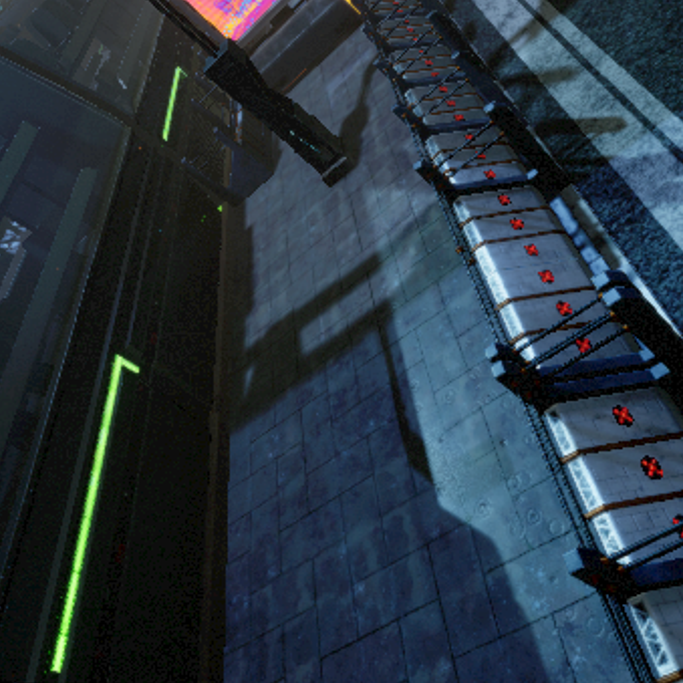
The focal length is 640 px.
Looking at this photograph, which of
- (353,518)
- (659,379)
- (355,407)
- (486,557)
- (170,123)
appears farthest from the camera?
(170,123)

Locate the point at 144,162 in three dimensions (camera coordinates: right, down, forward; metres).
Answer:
(-3.26, -3.00, 10.35)

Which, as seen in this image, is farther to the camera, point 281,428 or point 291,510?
point 281,428

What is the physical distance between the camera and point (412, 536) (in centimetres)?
575

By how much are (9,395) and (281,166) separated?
606 centimetres

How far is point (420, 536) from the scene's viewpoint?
5.69 meters

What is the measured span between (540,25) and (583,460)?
5.98 m

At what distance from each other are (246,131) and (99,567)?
24.9 feet

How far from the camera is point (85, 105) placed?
994 centimetres

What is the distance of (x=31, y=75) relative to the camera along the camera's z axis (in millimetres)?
9523

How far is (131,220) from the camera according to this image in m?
9.30

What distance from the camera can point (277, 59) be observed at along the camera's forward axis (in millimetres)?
11846

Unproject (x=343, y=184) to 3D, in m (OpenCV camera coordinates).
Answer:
(0.03, -2.34, 9.21)

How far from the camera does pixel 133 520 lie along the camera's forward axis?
6.88 m

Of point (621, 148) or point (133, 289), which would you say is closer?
point (621, 148)

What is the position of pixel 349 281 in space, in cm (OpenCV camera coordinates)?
(10, -80, 801)

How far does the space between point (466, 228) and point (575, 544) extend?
2.67 metres

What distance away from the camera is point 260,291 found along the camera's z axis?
9.42m

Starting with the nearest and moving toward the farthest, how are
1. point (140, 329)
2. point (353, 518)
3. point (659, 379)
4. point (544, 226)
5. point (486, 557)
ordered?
point (659, 379) < point (486, 557) < point (544, 226) < point (353, 518) < point (140, 329)

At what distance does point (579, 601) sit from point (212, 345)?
6.34 metres

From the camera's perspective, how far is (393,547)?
5831 mm

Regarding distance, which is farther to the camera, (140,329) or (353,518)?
(140,329)

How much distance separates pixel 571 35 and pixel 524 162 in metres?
2.06
